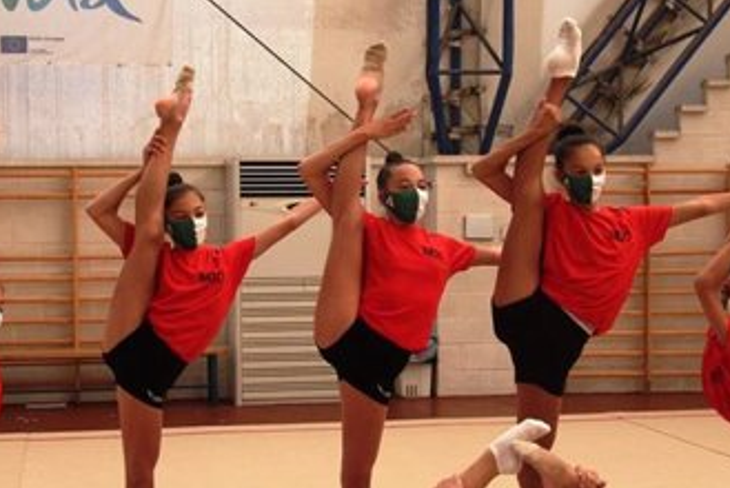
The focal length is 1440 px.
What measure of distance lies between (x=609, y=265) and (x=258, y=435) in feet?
14.4

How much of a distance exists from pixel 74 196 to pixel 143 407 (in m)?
5.74

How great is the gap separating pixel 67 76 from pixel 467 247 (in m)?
6.15

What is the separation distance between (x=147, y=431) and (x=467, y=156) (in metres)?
6.31

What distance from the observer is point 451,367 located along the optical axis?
1062 centimetres

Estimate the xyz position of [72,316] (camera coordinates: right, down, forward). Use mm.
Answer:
(-2114, 520, 10334)

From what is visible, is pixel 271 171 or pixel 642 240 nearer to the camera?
pixel 642 240

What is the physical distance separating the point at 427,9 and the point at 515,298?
628cm

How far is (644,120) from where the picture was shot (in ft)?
36.6

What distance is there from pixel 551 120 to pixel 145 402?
5.23 feet

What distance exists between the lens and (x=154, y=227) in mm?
4592

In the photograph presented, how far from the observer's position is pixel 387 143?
36.4 ft

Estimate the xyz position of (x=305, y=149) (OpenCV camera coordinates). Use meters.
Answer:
(-0.45, -0.70, 10.79)

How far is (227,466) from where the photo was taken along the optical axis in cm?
770

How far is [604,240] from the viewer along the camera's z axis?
4803 millimetres

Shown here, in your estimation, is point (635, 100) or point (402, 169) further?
point (635, 100)

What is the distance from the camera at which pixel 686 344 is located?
35.9ft

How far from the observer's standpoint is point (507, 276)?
15.8 feet

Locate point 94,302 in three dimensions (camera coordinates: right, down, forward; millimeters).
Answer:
(-1970, 428, 10427)

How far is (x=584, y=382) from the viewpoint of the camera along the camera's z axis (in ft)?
35.8
